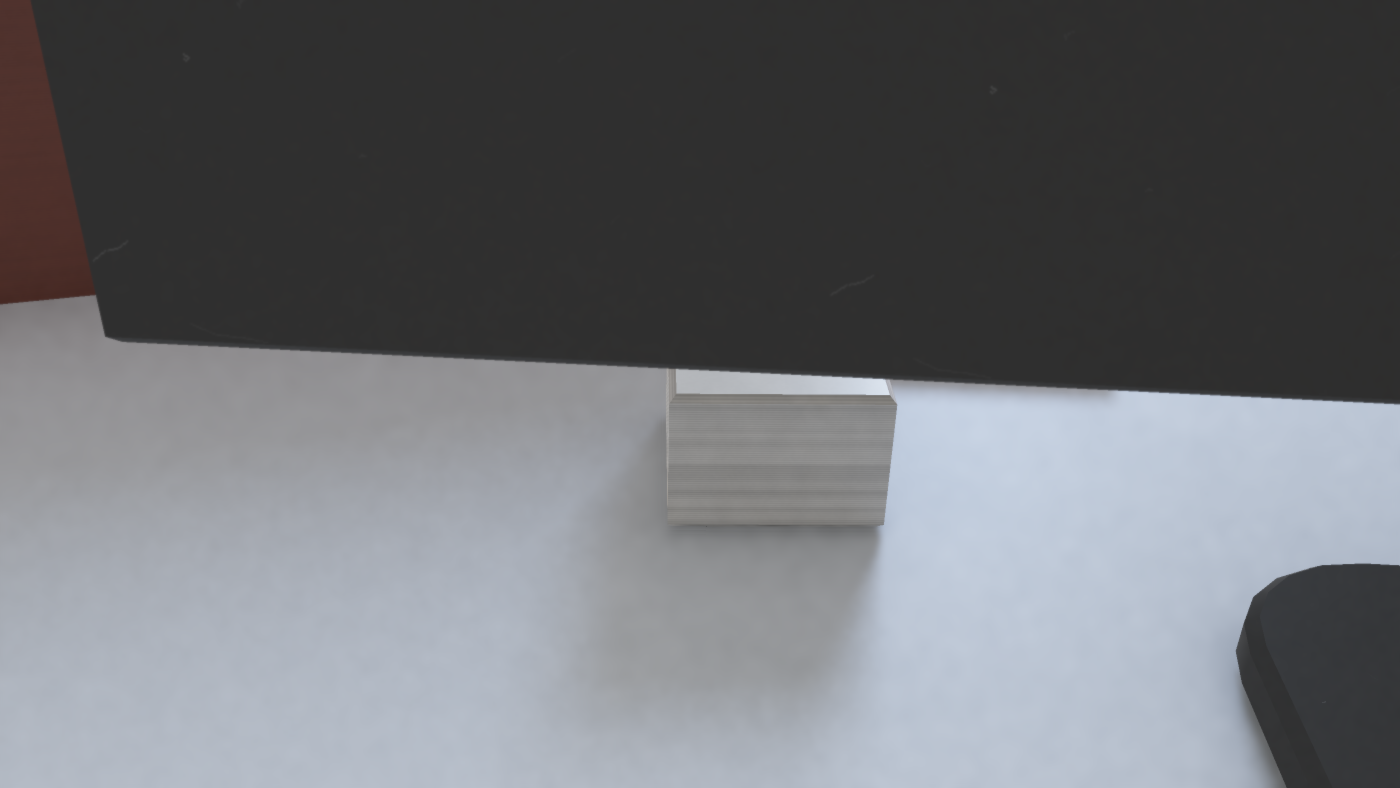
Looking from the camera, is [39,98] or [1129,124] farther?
[39,98]

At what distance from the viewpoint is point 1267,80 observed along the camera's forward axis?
0.105m

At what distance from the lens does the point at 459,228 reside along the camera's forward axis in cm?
11.5

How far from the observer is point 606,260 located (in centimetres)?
11.6

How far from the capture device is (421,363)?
0.306 meters

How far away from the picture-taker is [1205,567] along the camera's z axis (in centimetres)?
24.6

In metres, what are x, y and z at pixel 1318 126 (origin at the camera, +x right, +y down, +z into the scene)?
(0.049, -0.021, 0.106)

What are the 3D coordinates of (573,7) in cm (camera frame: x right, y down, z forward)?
(-1.0, -3.0, 10.5)

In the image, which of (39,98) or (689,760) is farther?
(39,98)

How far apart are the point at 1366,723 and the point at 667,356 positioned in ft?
0.449

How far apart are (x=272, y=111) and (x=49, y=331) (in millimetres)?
236

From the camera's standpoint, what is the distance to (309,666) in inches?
8.54

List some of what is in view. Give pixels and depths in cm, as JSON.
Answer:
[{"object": "block", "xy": [777, 449], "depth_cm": 24.3}]

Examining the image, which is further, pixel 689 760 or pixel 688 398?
pixel 688 398

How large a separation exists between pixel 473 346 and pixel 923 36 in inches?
1.87

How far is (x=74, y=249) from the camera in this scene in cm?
32.5

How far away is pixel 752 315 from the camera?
0.385 ft

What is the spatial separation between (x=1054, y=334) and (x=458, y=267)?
0.171ft
